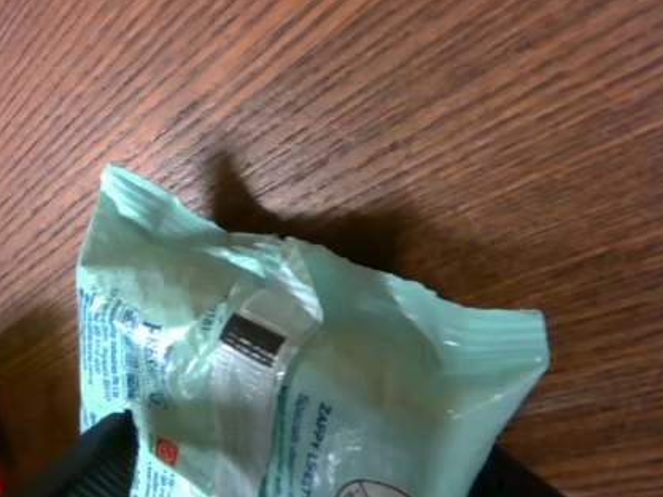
Point 422,494 appears at a camera distance of 7 cm.
The distance between the lens and point 248,0 is 9 cm.
The segment joining point 442,46 and point 299,256 has a length of 4 cm.
Seen from the camera, point 644,307 lies at a depth of 8 cm.
From the lens, point 353,286 is about 8 cm away.
Point 352,259 and point 353,286 are 2 cm apart.
Point 442,46 sits 8 cm from the camera.
